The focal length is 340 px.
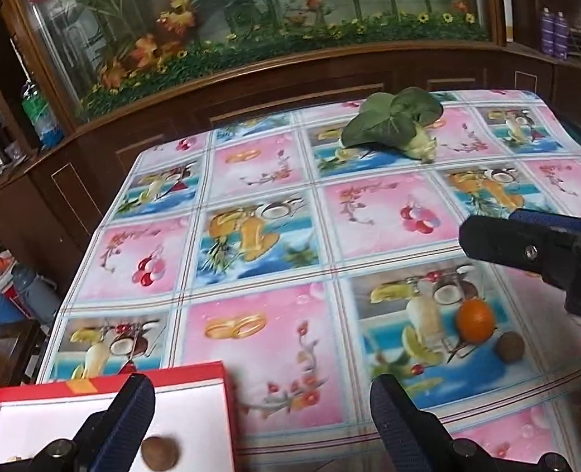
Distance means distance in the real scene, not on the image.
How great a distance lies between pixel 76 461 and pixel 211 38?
1.347 meters

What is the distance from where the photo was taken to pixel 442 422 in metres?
0.184

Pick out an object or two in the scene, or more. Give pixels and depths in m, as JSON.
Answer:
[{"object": "box", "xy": [230, 414], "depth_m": 0.194}]

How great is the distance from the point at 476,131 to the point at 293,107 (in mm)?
876

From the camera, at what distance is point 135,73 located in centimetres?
110.9

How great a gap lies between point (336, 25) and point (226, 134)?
0.882 metres

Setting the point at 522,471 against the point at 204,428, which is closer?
the point at 522,471

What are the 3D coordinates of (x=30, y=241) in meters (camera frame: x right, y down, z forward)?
(-1.186, -0.019, 1.258)

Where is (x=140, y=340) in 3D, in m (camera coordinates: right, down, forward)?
(-0.135, 0.092, 0.280)

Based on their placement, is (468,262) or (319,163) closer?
(468,262)

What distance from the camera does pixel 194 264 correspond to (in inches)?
13.60

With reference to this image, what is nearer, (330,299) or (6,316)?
(330,299)

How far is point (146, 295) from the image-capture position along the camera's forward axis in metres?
0.324

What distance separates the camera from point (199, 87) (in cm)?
113.2

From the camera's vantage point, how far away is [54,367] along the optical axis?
25.8 cm

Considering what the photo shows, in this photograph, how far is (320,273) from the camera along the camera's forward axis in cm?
30.3

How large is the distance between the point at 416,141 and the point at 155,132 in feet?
3.603

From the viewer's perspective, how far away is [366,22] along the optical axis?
110.5 centimetres
